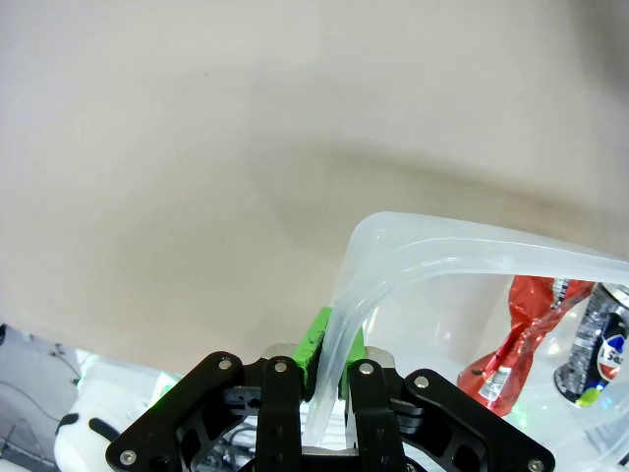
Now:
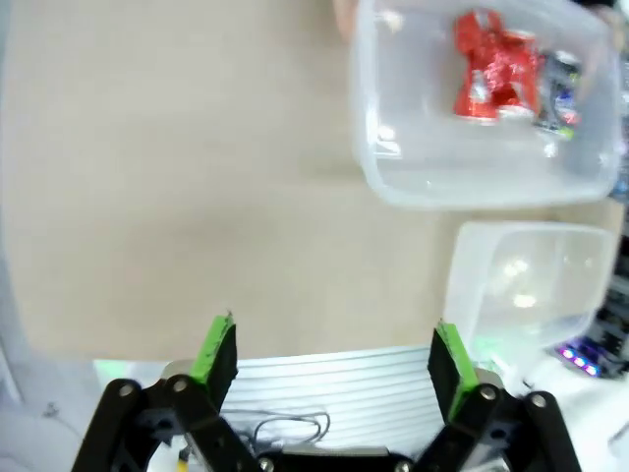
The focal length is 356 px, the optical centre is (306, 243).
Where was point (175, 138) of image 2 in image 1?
[158, 95]
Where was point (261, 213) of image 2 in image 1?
[264, 210]
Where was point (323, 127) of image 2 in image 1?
[369, 101]
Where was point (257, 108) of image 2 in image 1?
[275, 64]
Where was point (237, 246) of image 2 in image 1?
[226, 249]
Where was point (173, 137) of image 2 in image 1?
[156, 94]
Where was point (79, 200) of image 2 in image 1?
[39, 166]
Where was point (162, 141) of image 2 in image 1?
[141, 98]
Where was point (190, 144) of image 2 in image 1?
[177, 104]
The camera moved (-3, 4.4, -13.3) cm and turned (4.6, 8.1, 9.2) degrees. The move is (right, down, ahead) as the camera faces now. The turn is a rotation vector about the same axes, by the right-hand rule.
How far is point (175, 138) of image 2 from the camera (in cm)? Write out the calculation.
In image 1: (158, 95)
Lens distortion: too large to triangulate
Estimated depth ≈ 40.2 cm
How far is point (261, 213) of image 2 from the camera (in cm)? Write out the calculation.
In image 1: (264, 210)
Lens distortion: small
Without the rotation = (264, 210) rotated by (-4.6, -8.1, -9.2) degrees = (210, 249)
Disparity in x = 210 - 261 = -51 px
Pixels from centre = 210 - 306 = -96 px
Depth = (focal length × move right - pixels from centre × move ahead) / disparity = (356 × (-3) - (-96) × (-13.3)) / (-51) = (-1068 - 1276.8) / (-51) = -2344.8 / (-51) = 46.0 cm
